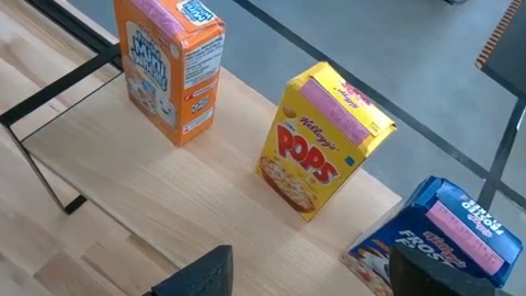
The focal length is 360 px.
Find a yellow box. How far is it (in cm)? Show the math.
Pixel: (321, 138)
Endpoints: (279, 105), (352, 173)
Apparent size = √((352 − 279)² + (173 − 105)²) = 100 px
True size ≈ 7.2 cm
Distance = focal length × true size ÷ apparent size = 360 × 7.2 ÷ 100 = 25.9 cm
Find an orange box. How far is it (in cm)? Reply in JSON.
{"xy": [168, 66], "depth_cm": 25.4}
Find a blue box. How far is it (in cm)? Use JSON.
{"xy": [439, 241], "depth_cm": 22.6}
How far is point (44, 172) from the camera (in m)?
0.434
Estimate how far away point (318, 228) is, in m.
0.334
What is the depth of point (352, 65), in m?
1.981
